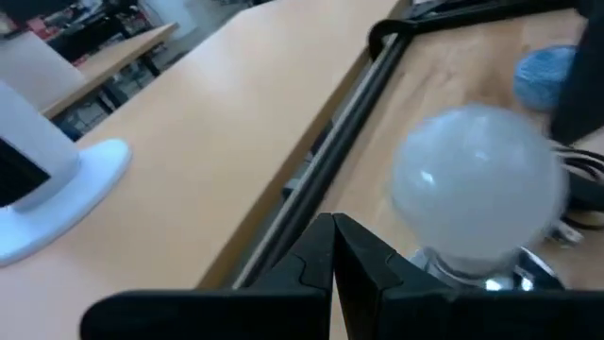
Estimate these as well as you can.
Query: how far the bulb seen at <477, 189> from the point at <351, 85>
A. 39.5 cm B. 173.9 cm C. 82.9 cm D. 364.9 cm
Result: A
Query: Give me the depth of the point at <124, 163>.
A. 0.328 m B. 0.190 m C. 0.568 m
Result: C
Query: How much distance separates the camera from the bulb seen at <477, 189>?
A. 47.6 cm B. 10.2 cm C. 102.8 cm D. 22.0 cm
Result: B
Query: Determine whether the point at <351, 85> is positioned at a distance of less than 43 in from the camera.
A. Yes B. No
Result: A
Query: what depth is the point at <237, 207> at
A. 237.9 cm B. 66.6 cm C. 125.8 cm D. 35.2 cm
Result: D
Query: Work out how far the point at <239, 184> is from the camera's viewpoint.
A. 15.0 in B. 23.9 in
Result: A
